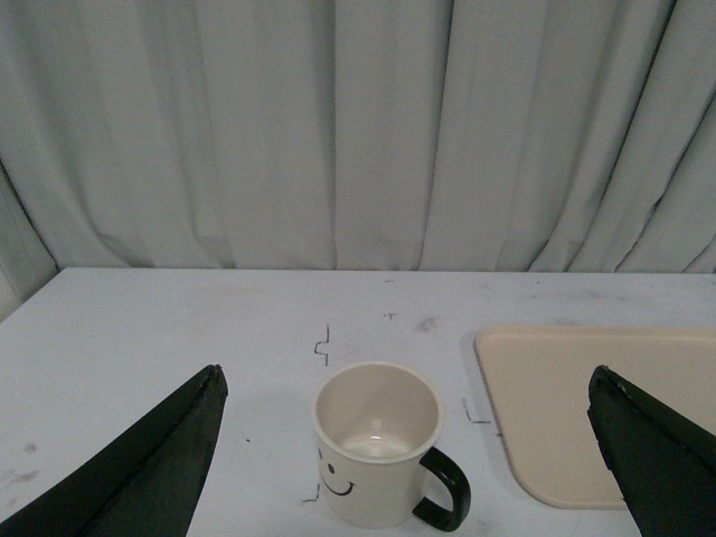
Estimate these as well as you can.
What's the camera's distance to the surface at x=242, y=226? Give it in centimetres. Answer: 58.2
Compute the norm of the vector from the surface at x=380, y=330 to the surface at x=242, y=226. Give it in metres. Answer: 0.226
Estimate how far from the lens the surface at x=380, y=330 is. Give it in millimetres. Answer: 526
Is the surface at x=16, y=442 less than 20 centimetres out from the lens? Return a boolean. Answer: false
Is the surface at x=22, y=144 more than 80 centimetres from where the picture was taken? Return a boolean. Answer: false
